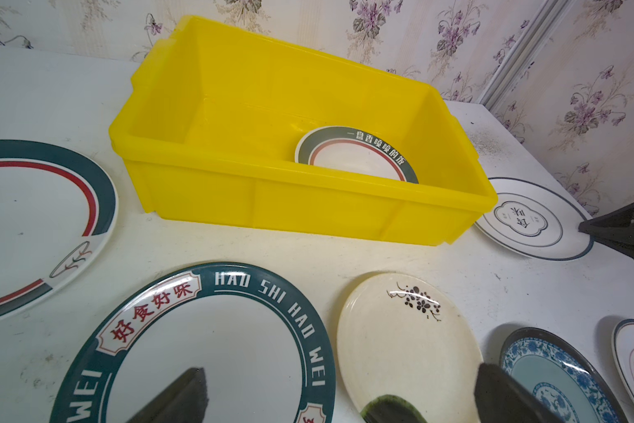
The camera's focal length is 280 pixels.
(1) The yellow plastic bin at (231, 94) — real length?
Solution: My estimate is 352 mm.
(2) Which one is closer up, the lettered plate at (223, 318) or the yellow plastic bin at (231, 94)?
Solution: the lettered plate
